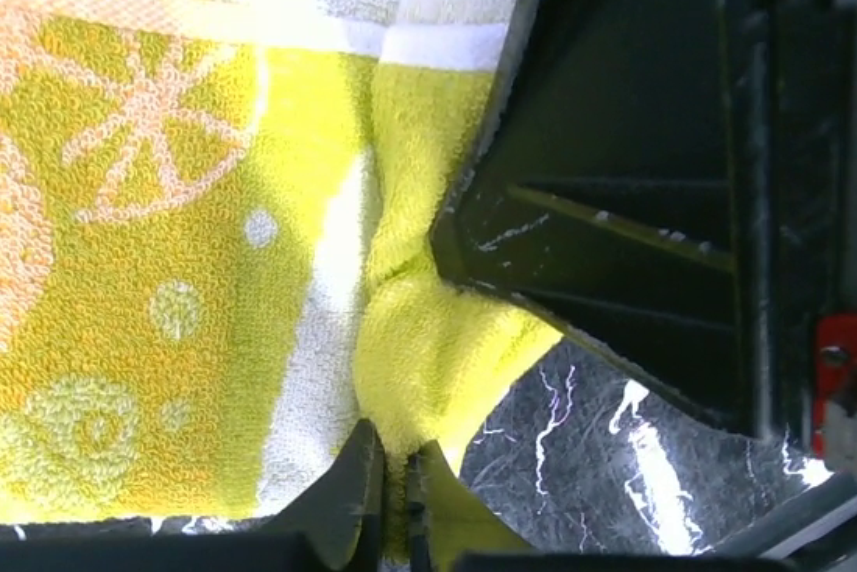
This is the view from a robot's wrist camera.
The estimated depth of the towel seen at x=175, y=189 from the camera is 12.4 cm.
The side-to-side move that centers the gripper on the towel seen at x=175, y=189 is 4.6 cm left.
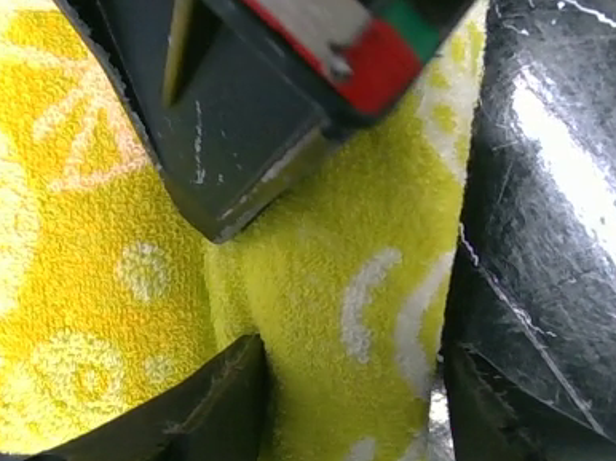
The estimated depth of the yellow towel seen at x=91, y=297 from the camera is 14.1 cm.
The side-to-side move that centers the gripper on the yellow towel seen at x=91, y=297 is 6.0 cm left.
